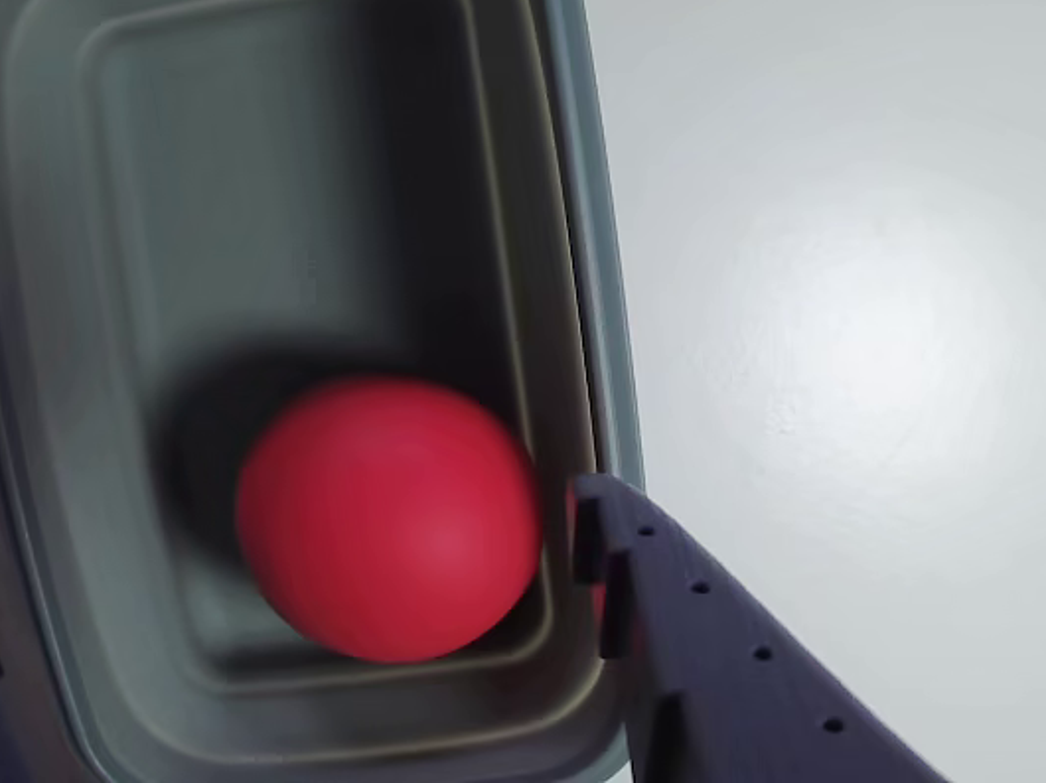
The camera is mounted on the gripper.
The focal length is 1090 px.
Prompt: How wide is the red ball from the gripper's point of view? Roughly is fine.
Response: Around 59 mm, I'd say.

